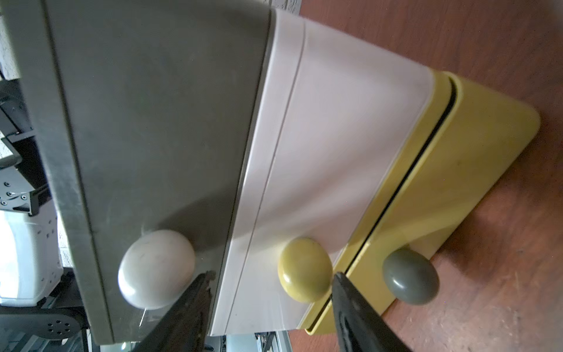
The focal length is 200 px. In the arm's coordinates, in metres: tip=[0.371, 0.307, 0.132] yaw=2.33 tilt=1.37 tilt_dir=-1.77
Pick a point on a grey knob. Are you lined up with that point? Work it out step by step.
Grey knob: pixel (410, 275)
Going straight down, the gripper lands at: (389, 285)
Gap right in the picture ≈ 0.012 m
Gap up in the picture ≈ 0.005 m
Picture right, in the arm's axes = (cos(yaw), sin(yaw)) = (cos(2.33), sin(2.33)) = (-0.688, 0.725)
Picture up, in the arm's axes = (-sin(yaw), cos(yaw)) = (-0.725, -0.688)
Move = gap right * picture right + gap up * picture up = 0.012 * (-0.688, 0.725) + 0.005 * (-0.725, -0.688) = (-0.012, 0.005) m
New position = tip + move = (0.371, 0.307) + (-0.012, 0.005) = (0.359, 0.312) m
Distance to move = sqrt((-0.012)^2 + 0.005^2) = 0.013 m
Lined up (within 0.02 m)? 0.013 < 0.02, so yes
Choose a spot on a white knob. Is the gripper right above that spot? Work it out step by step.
White knob: pixel (155, 268)
Going straight down, the gripper lands at: (389, 285)
Gap right in the picture ≈ 0.012 m, ignoring height (the point only appears left of the landing spot because of the viewpoint)
Gap up in the picture ≈ 0.005 m
Picture right, in the arm's axes = (cos(yaw), sin(yaw)) = (cos(2.33), sin(2.33)) = (-0.688, 0.725)
Picture up, in the arm's axes = (-sin(yaw), cos(yaw)) = (-0.725, -0.688)
Move = gap right * picture right + gap up * picture up = 0.012 * (-0.688, 0.725) + 0.005 * (-0.725, -0.688) = (-0.012, 0.005) m
New position = tip + move = (0.371, 0.307) + (-0.012, 0.005) = (0.359, 0.312) m
Distance to move = sqrt((-0.012)^2 + 0.005^2) = 0.013 m
Lined up (within 0.02 m)? 0.013 < 0.02, so yes
